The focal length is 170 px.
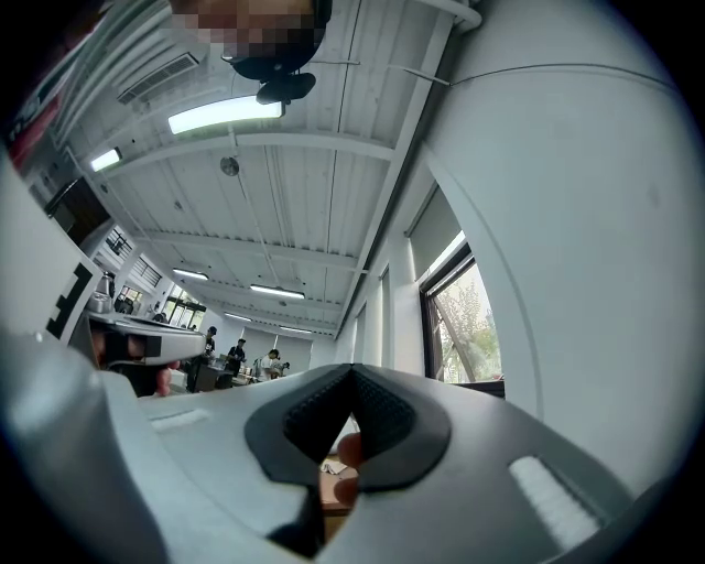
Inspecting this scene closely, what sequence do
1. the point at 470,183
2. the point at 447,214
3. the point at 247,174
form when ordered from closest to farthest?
the point at 470,183
the point at 447,214
the point at 247,174

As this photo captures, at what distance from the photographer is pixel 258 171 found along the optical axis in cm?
144.0

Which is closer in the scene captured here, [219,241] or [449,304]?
[449,304]

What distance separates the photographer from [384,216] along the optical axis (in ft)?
5.956

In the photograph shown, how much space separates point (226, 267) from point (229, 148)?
8.432 feet

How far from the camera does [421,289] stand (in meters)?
1.300

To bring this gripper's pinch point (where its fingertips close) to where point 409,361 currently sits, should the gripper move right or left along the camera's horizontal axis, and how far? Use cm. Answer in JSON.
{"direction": "right", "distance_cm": 38.3}

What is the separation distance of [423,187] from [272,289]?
2.908 metres

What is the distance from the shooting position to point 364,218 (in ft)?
6.370

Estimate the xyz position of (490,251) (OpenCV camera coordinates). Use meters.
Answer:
(0.451, -0.101, 0.449)

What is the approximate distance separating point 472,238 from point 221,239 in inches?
127.77

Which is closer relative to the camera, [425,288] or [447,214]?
[447,214]

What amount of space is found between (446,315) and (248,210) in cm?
253.6

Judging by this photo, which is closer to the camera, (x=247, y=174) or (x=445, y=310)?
(x=445, y=310)

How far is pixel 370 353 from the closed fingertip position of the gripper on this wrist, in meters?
1.934

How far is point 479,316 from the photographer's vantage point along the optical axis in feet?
3.045

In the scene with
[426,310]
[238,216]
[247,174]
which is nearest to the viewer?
[426,310]

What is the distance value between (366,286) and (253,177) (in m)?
2.140

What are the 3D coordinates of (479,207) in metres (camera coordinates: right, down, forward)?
(0.479, -0.283, 0.508)

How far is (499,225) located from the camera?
1.372 feet

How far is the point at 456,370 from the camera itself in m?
1.035

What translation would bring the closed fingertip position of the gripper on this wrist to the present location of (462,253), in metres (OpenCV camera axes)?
(0.668, -0.226, 0.789)

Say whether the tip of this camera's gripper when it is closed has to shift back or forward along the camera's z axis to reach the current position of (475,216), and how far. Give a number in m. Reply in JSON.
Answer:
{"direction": "forward", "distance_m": 0.423}

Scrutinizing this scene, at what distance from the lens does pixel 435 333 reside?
1134 millimetres

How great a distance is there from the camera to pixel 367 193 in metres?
1.644

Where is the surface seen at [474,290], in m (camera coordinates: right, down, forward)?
(0.808, 0.052, 0.965)

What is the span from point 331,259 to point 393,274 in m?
1.349
